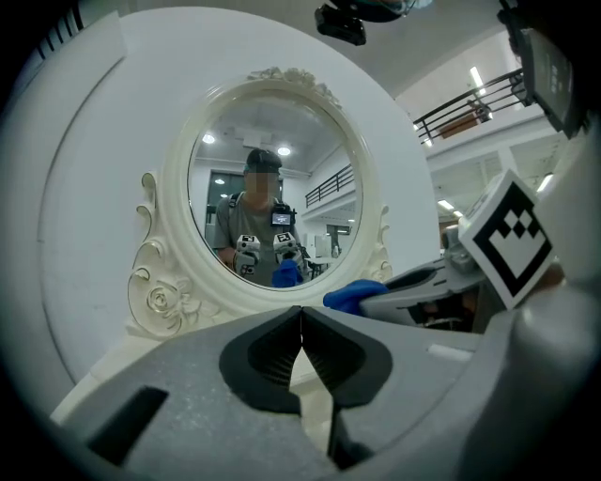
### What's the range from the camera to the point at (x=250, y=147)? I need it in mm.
The camera is 298 mm from the point at (x=250, y=147).

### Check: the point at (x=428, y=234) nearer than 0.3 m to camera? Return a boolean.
false

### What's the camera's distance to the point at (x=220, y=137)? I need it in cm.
Estimated at 26.5 cm.

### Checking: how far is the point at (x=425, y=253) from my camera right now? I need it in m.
Estimated at 0.578 m.

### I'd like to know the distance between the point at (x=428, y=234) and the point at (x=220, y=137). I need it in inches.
roughly 38.0 in

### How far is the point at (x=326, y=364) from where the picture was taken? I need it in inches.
That's 2.9 in.

